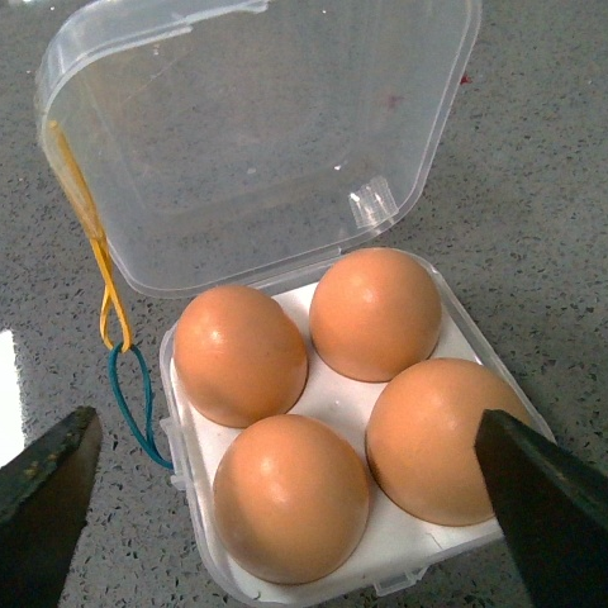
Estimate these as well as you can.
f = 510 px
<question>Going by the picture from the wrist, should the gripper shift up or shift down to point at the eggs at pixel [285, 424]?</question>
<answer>Camera frame says down.</answer>
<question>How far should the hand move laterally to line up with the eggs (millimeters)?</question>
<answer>3 mm to the right to line up with the eggs.</answer>
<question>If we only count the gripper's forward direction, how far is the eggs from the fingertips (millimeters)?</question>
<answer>The eggs are 18 mm ahead.</answer>
